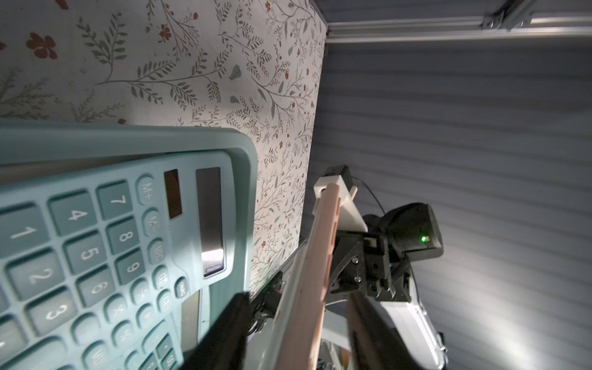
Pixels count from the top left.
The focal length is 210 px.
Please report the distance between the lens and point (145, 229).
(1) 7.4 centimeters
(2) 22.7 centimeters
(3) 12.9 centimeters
3
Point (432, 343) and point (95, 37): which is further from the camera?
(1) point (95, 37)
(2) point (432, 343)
2
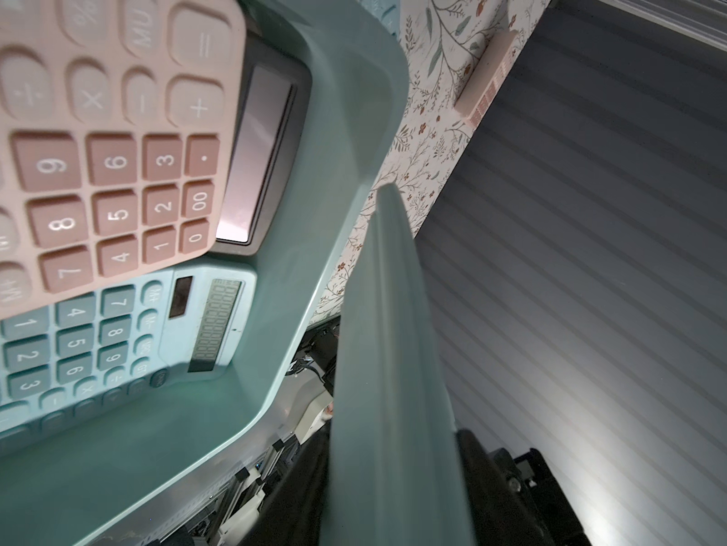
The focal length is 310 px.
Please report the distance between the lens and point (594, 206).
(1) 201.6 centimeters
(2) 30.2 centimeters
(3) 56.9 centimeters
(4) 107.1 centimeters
3
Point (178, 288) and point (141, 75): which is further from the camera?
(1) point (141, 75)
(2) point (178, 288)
2
